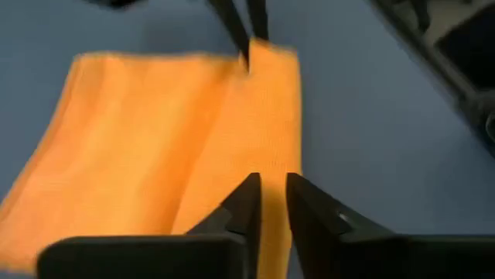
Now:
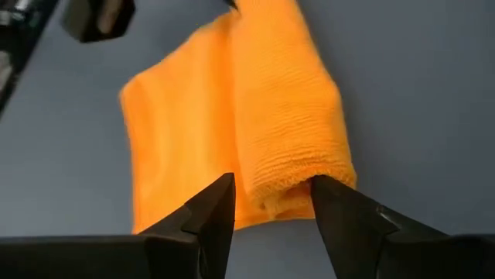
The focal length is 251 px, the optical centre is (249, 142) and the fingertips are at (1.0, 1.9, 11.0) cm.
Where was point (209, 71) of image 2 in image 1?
[192, 101]
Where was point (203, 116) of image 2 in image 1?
[164, 141]
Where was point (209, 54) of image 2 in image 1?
[200, 85]
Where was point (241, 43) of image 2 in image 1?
[240, 97]
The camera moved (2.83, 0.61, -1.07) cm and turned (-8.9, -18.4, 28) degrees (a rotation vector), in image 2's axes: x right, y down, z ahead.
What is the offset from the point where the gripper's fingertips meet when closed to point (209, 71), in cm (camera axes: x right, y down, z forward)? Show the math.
Same point in image 1: (192, 101)
Lens distortion: small
Without the rotation = (192, 101) rotated by (8.9, 18.4, -28) degrees = (248, 76)
Parallax in x = 248 − 209 = 39 px
Pixels from centre = 248 − 249 = -1 px
Depth = (focal length × move right − pixels from centre × move ahead) / parallax = (251 × 2.83 − (-1) × (-1.07)) / 39 = (710.33 − 1.07) / 39 = 709.26 / 39 = 18.2 cm
Right of the camera = (x − centre x) × depth / focal length = (209 − 249) × 18.2 / 251 = -2.9 cm
Down from the camera = (y − centre y) × depth / focal length = (71 − 142) × 18.2 / 251 = -5.1 cm
Offset = (right, down, depth) − fingertips = (-2.9, -5.1, 18.2) − (1.0, 1.9, 11.0) = (-3.9, -7.0, 7.2) cm
Between the fingers? no
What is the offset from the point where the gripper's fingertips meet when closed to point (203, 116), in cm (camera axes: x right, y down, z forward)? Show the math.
Same point in image 1: (164, 141)
Lens distortion: small
Without the rotation = (164, 141) rotated by (8.9, 18.4, -28) degrees = (244, 123)
Parallax in x = 244 − 203 = 41 px
Pixels from centre = 244 − 249 = -5 px
Depth = (focal length × move right − pixels from centre × move ahead) / parallax = (251 × 2.83 − (-5) × (-1.07)) / 41 = (710.33 − 5.35) / 41 = 704.98 / 41 = 17.2 cm
Right of the camera = (x − centre x) × depth / focal length = (203 − 249) × 17.2 / 251 = -3.2 cm
Down from the camera = (y − centre y) × depth / focal length = (116 − 142) × 17.2 / 251 = -1.8 cm
Offset = (right, down, depth) − fingertips = (-3.2, -1.8, 17.2) − (1.0, 1.9, 11.0) = (-4.2, -3.7, 6.2) cm
Between the fingers? no
